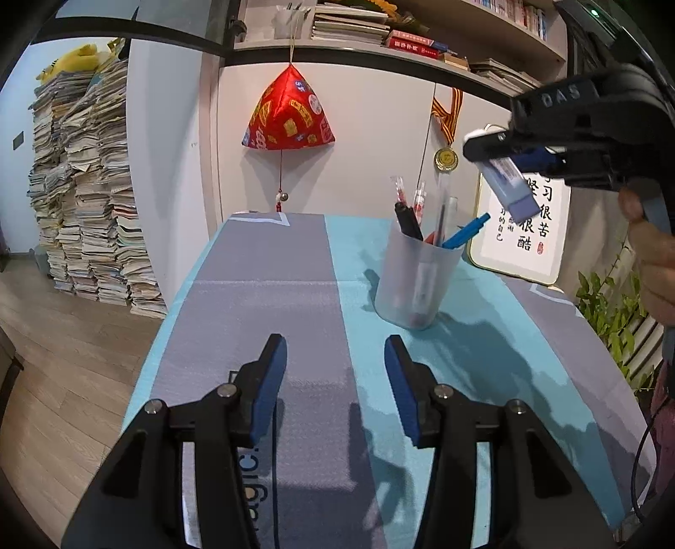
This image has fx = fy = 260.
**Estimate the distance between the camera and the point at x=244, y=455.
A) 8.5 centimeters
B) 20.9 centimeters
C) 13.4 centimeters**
C) 13.4 centimeters

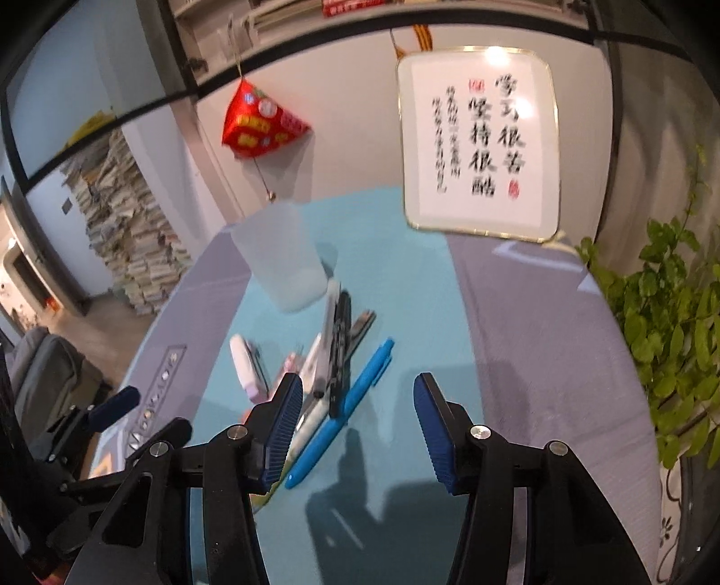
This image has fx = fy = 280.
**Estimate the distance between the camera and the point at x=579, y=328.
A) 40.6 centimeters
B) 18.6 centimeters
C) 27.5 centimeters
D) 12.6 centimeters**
B) 18.6 centimeters

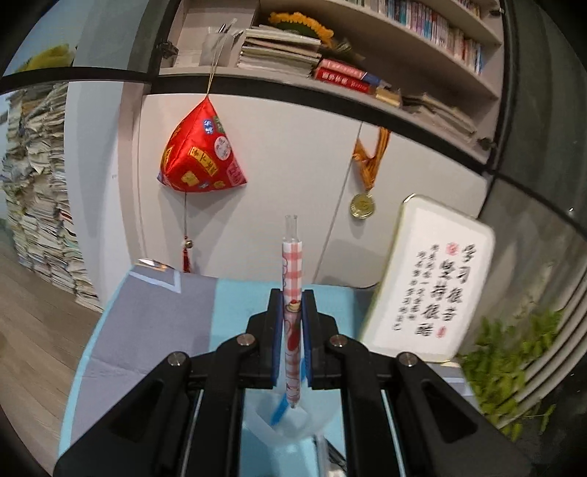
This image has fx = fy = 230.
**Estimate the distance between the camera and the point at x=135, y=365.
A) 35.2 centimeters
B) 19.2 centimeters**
B) 19.2 centimeters

